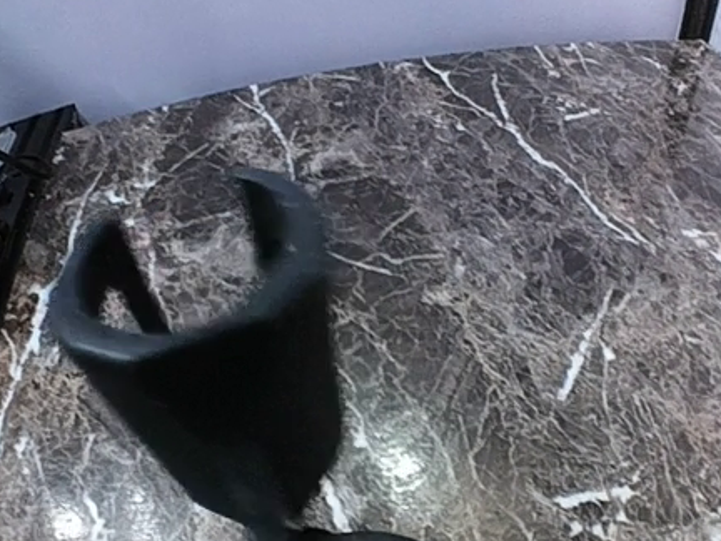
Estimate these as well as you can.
Prompt: Depth difference? the spot at 409,72 vs. the spot at 357,374. Reply in plain English.
Response: by 21.1 cm

Prompt: Depth difference? the spot at 524,134 vs. the spot at 670,388. Reply in plain English.
Response: by 15.6 cm

Prompt: Depth difference? the spot at 429,75 vs. the spot at 379,269. Reply in plain English.
Response: by 15.6 cm

Prompt: How far is the spot at 15,77 from me, looking through this camera? Reply in plain English.
Response: The spot at 15,77 sits about 48.6 cm away.

Prompt: Can you measure the spot at 429,75 to the spot at 524,134? Reply in plain English.
Response: Looks like 11.7 cm.

